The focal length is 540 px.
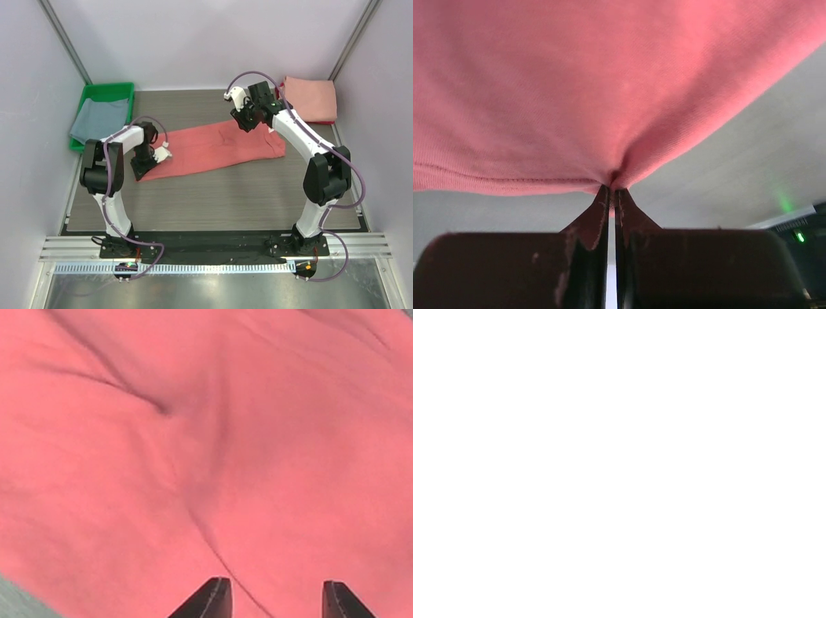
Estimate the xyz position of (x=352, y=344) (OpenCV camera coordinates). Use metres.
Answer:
(0.077, -0.063, 0.284)

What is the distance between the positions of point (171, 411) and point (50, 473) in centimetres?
6.9

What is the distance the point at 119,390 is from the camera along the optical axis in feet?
0.933

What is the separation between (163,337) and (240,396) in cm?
4.8

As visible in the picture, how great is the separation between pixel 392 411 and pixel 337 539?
76 millimetres

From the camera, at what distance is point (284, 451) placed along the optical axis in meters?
0.288

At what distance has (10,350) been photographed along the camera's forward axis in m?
0.282

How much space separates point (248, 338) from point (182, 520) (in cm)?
10.1

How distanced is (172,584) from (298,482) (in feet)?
0.286

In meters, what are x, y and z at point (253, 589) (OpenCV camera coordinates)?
(0.026, 0.070, 0.293)

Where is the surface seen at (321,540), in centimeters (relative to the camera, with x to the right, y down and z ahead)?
(6.4, 4.3, 29.1)

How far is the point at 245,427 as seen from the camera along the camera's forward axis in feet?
0.940

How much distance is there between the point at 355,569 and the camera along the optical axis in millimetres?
293

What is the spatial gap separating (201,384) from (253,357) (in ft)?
0.100

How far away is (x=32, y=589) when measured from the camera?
0.954ft

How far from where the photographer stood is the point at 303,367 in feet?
0.934

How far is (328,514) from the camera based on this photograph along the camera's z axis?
29.1 cm

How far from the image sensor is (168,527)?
290 millimetres
